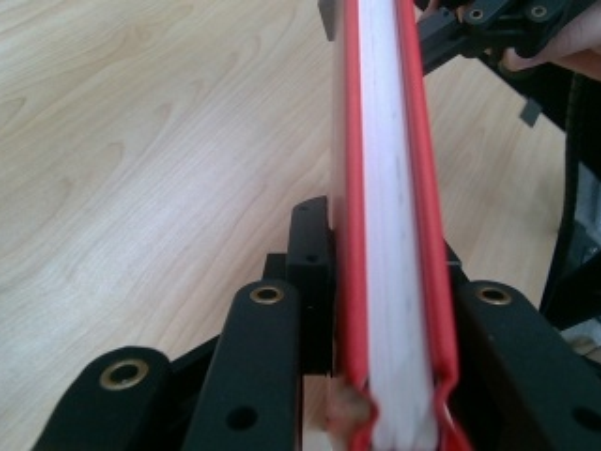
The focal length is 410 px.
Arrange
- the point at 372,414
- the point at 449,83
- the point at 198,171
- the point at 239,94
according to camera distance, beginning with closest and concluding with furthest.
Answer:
the point at 372,414, the point at 198,171, the point at 239,94, the point at 449,83

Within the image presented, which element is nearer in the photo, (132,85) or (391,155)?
(391,155)

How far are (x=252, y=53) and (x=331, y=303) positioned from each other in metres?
0.328

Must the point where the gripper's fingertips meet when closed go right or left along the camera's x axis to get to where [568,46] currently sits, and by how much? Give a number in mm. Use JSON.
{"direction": "right", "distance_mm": 117}

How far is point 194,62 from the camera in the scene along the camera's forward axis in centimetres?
33.4

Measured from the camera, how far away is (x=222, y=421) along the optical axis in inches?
1.90

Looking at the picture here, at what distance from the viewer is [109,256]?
0.828 feet

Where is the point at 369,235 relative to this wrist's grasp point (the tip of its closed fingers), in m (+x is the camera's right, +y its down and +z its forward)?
(-0.002, 0.000, -0.043)

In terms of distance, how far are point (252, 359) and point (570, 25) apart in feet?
0.721

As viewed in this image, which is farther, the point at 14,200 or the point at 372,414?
the point at 14,200

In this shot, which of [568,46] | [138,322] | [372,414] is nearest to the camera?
[372,414]

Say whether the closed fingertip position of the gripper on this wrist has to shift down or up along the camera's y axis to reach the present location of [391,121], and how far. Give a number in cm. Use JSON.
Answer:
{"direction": "up", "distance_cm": 2.2}

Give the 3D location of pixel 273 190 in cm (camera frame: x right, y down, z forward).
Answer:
(-2.0, -2.6, 31.2)

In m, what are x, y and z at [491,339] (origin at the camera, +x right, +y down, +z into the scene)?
(0.029, 0.017, 0.060)

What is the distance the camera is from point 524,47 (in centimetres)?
16.2

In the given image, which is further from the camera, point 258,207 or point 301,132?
point 301,132

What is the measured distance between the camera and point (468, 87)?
458 mm

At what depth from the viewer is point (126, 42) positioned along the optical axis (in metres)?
0.319

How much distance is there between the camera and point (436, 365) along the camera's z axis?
0.063 meters

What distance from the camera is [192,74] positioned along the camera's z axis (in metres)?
0.329

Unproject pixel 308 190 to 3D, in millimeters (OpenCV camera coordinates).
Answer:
(7, -27, 324)

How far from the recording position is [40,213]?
24.8cm

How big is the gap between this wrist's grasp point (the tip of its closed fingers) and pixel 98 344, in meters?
0.187

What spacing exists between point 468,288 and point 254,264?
218mm

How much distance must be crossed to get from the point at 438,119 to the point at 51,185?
1.142 feet

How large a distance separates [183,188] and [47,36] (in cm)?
15.0

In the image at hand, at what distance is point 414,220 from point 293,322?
2.6cm
